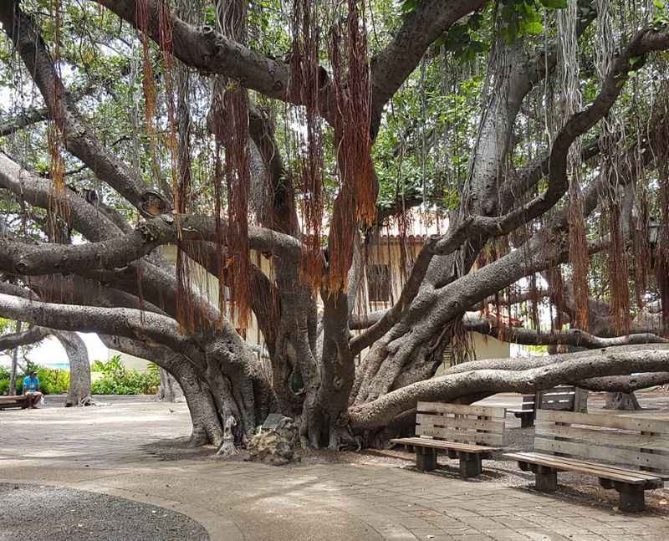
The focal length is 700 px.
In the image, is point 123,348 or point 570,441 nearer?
point 570,441

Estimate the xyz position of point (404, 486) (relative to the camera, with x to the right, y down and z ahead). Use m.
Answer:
(0.60, 1.86, 6.04)

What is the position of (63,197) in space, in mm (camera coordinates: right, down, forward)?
(-1791, -482, 4633)

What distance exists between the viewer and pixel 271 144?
6.21m

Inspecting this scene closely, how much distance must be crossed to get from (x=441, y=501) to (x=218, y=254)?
263 centimetres

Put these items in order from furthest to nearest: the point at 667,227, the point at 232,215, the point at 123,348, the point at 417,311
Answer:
the point at 123,348 > the point at 417,311 > the point at 667,227 > the point at 232,215

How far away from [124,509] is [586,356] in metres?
4.28

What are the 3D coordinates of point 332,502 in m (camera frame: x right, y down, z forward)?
(-0.02, 1.77, 5.33)

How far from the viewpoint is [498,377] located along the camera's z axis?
276 inches

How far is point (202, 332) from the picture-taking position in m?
8.16

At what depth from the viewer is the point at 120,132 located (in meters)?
9.81

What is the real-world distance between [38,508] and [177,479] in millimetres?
1397

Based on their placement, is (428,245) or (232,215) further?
(428,245)

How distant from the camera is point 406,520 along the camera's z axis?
186 inches

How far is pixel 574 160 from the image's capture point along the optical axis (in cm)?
586

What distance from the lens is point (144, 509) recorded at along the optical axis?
5.16m

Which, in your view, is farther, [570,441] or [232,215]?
[570,441]

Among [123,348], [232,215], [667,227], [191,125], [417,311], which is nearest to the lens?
[232,215]

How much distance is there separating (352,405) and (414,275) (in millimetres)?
3005

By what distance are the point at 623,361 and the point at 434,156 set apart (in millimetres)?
3281

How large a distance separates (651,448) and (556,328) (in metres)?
4.06

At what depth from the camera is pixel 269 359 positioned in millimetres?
8992

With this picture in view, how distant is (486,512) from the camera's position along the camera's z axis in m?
4.94
